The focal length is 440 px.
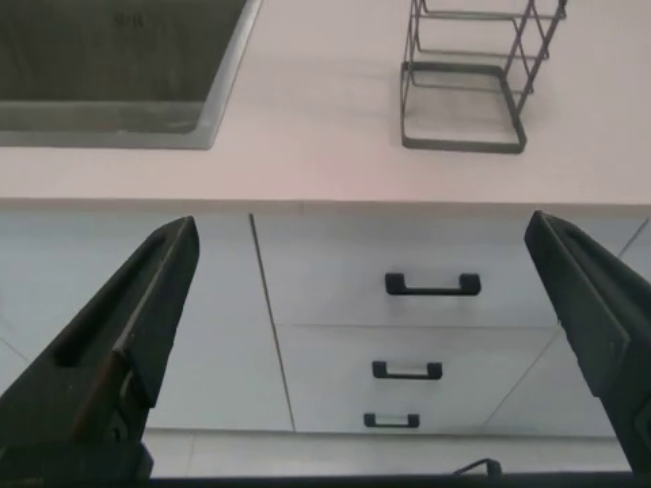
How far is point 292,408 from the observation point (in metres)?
0.788

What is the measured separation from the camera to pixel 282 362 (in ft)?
2.083

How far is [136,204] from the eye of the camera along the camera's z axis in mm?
382

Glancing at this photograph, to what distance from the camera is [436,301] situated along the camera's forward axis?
504mm

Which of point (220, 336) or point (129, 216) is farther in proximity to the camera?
point (220, 336)

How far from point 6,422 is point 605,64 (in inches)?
27.99

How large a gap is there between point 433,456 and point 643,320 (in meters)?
0.985

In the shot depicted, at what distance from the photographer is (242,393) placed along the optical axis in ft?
2.380

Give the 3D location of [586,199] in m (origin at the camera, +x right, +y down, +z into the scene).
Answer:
(0.236, -0.040, 0.390)

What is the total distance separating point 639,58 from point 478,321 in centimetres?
42.5

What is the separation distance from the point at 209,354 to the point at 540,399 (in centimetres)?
55.4

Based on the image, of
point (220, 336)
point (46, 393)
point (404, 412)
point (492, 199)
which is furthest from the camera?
point (404, 412)

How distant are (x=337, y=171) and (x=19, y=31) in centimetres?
66.0

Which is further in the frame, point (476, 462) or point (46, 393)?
point (476, 462)

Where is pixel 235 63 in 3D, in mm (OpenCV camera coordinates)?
(-110, -222, 543)

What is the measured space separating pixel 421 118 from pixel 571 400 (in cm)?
58.3

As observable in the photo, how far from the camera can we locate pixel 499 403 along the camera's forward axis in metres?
0.758

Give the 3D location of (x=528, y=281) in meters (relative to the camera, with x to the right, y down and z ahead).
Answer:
(0.218, 0.040, 0.467)

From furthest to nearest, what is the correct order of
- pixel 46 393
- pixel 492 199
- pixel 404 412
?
pixel 404 412 > pixel 492 199 > pixel 46 393

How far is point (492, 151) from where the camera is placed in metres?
0.430

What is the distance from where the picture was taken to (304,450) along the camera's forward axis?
0.964 meters

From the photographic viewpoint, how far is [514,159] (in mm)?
427

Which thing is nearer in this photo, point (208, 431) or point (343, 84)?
point (343, 84)
